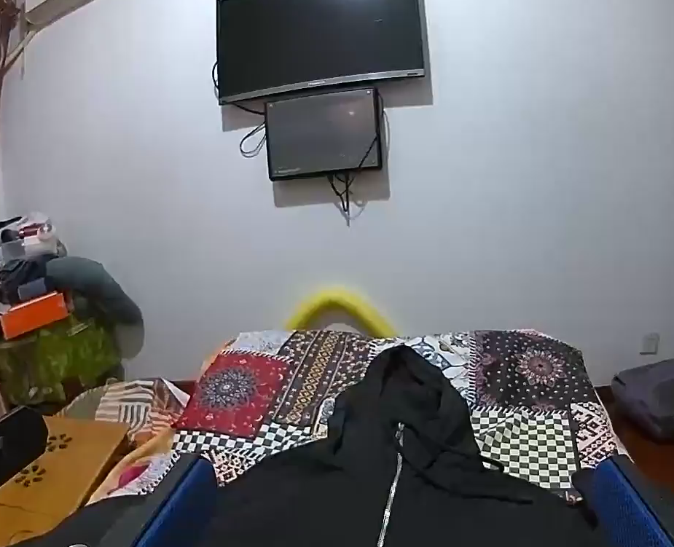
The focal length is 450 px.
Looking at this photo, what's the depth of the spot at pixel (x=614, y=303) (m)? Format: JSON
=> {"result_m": 1.476}
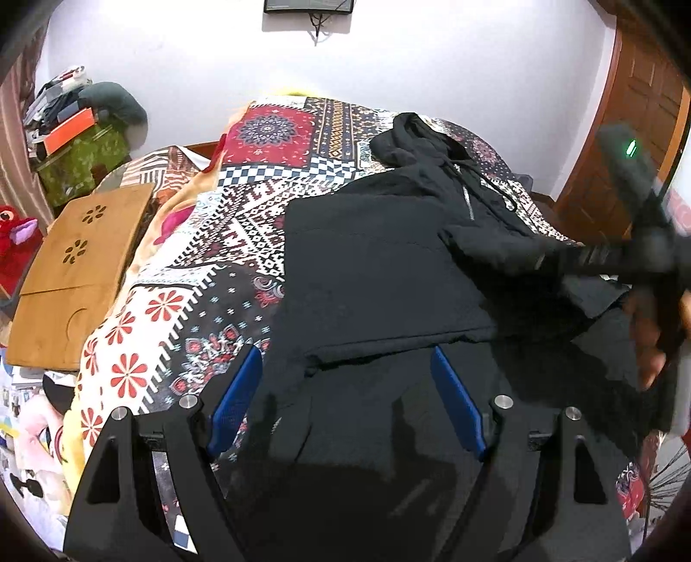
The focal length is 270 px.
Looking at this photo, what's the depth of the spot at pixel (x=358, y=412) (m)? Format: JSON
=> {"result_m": 0.169}
